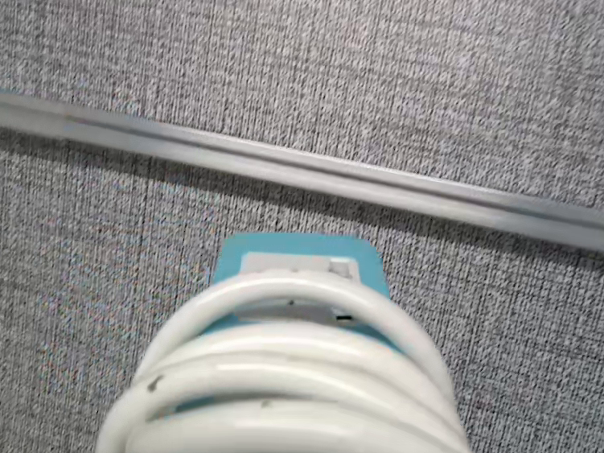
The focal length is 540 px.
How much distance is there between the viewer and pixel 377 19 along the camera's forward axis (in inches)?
19.14

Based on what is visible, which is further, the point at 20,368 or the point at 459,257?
the point at 20,368

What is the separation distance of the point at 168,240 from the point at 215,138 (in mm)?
110

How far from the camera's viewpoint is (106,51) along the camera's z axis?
0.539 metres

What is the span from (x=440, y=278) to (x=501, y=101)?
0.483 feet

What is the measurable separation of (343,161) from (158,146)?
17.2 cm

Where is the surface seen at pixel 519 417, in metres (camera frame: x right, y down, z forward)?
(0.189, 0.157, 0.461)

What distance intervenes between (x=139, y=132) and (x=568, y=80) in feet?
1.222

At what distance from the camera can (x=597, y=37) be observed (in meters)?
0.448

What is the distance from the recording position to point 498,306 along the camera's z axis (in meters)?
0.466

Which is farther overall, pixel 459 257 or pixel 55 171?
pixel 55 171

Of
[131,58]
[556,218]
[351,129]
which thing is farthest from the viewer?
[131,58]

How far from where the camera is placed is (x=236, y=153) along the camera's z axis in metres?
0.494

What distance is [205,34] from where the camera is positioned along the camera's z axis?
1.702 feet

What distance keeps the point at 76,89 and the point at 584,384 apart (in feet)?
1.759

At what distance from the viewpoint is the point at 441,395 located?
99mm

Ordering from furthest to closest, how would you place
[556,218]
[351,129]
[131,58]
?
[131,58]
[351,129]
[556,218]

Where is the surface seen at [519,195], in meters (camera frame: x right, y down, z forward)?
(0.181, -0.023, 0.454)

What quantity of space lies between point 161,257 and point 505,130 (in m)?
0.336

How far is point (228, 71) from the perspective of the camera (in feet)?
1.694

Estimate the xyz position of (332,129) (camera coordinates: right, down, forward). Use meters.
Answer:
(0.027, -0.080, 0.497)

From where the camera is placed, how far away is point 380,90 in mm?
486

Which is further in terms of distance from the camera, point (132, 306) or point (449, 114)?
point (132, 306)
